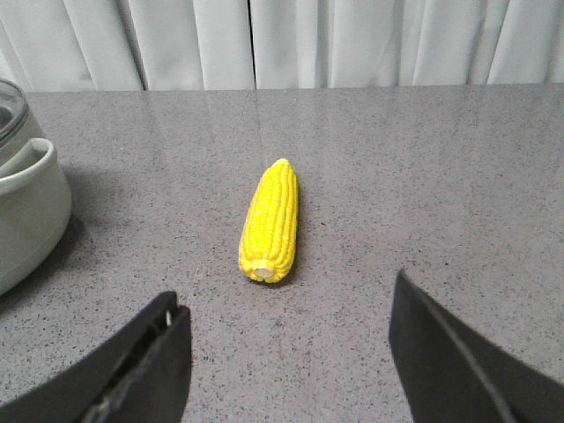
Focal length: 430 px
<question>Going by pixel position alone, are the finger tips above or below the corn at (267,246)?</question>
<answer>Below.</answer>
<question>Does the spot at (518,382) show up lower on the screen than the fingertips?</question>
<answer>Yes.</answer>
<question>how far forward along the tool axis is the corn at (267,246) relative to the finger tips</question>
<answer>About 242 millimetres.</answer>
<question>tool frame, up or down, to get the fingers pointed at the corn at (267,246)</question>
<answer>Down.</answer>
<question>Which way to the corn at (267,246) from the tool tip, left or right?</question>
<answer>Left.</answer>
